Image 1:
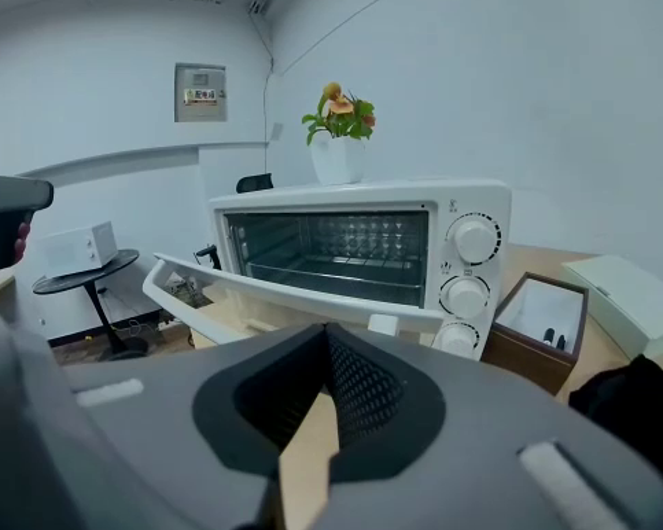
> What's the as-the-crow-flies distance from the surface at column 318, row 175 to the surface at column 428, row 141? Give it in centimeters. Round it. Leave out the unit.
83
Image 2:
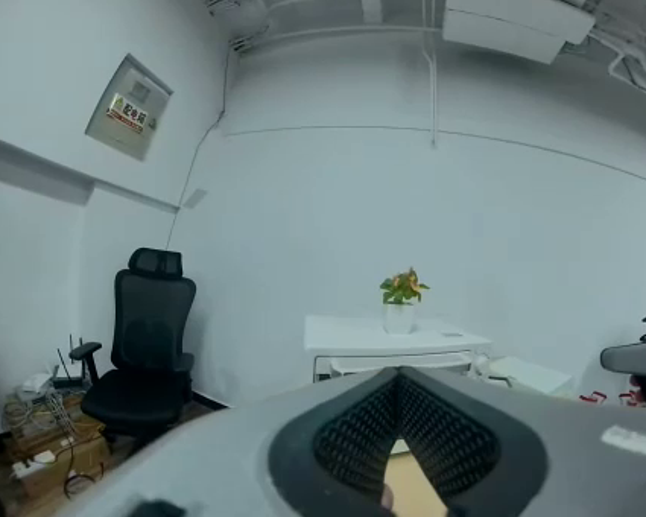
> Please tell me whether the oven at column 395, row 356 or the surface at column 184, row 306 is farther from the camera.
surface at column 184, row 306
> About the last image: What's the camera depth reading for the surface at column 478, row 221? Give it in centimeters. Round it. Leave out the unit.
110
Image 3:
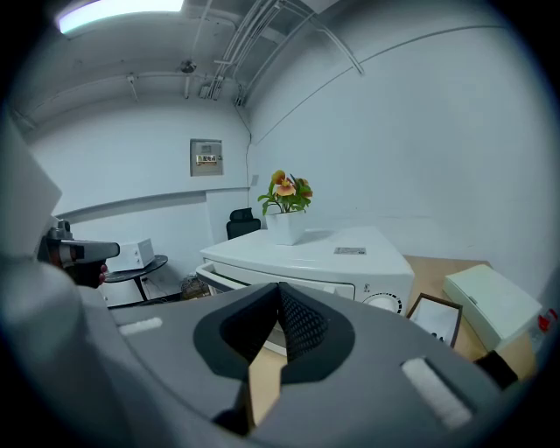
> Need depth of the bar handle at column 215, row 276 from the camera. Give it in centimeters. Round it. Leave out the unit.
21
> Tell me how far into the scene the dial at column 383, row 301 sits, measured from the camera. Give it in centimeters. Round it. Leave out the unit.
12
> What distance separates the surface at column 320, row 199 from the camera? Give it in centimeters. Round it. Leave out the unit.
111
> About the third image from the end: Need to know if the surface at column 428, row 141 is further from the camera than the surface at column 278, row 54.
nope
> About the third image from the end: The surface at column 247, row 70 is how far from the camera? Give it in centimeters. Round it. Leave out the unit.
133
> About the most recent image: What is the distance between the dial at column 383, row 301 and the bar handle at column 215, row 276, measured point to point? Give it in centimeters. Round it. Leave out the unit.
26
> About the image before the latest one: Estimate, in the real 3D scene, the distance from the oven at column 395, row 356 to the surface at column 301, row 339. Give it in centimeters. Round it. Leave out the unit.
110
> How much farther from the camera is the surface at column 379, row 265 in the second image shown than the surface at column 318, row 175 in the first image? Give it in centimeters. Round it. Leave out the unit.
98
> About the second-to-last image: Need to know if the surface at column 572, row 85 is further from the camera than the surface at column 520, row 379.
yep
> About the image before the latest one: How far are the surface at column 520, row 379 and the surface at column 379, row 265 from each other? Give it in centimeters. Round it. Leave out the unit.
90
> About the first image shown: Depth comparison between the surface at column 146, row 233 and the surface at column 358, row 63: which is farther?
surface at column 146, row 233
